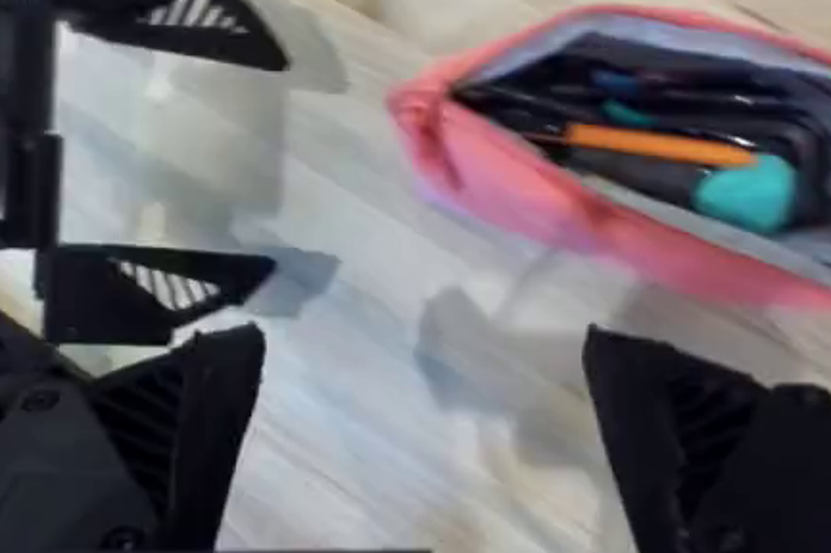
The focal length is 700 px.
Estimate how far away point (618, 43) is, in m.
0.292
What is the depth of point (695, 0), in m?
0.352
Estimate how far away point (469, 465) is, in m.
0.406
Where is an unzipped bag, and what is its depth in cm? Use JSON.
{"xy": [605, 225], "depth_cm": 30.2}
